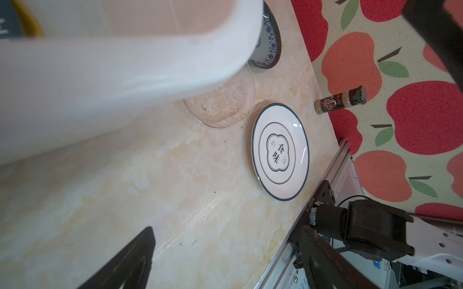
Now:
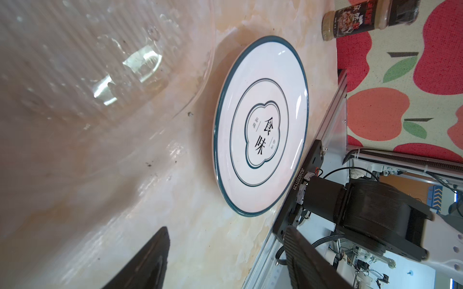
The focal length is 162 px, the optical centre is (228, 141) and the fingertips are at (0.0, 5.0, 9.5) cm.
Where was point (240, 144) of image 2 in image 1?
[264, 151]
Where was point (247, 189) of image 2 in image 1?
[269, 181]
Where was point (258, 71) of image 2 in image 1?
[273, 118]
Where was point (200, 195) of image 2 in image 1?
[242, 169]
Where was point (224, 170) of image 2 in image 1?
[256, 161]
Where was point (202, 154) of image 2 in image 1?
[245, 148]
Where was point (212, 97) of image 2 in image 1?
[251, 123]
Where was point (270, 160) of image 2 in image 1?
[284, 171]
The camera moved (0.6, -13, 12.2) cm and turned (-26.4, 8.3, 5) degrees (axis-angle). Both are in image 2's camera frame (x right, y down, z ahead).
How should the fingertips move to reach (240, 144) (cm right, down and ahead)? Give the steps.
Match in image 1: (264, 151)
Lens distortion: small
Corrected for the turn = (264, 151) rotated by (26.4, -8.3, -5) degrees = (239, 71)
Shift in y = 71 − 144 = -73 px
Pixels from centre = 71 − 141 = -70 px
Depth = (focal length × move down − pixels from centre × move ahead) ÷ shift = (162 × (-13) − (-70) × 12.2) ÷ (-73) = (-2106 − (-854)) ÷ (-73) = -1252 ÷ (-73) = 17.2 cm
Right of the camera = (x − centre x) × depth ÷ focal length = (240 − 228) × 17.2 ÷ 162 = 1.3 cm
Down from the camera = (y − centre y) × depth ÷ focal length = (144 − 141) × 17.2 ÷ 162 = 0.3 cm
Offset = (right, down, depth) − fingertips = (1.3, 0.3, 17.2) − (0.0, 5.0, 9.5) = (1.3, -4.7, 7.7) cm
Would closing now pinch that exact spot? no
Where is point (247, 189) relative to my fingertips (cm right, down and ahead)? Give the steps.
Match in image 1: (269, 181)
Lens distortion: small
Corrected for the turn = (269, 181) rotated by (26.4, -8.3, -5) degrees = (244, 102)
Shift in y = 102 − 189 = -87 px
Pixels from centre = 102 − 141 = -39 px
Depth = (focal length × move down − pixels from centre × move ahead) ÷ shift = (162 × (-13) − (-39) × 12.2) ÷ (-87) = (-2106 − (-475.8)) ÷ (-87) = -1630.2 ÷ (-87) = 18.7 cm
Right of the camera ≈ 2.2 cm
Down from the camera ≈ 5.2 cm
Offset = (right, down, depth) − fingertips = (2.2, 5.2, 18.7) − (0.0, 5.0, 9.5) = (2.2, 0.2, 9.2) cm
Would closing now pinch that exact spot? no
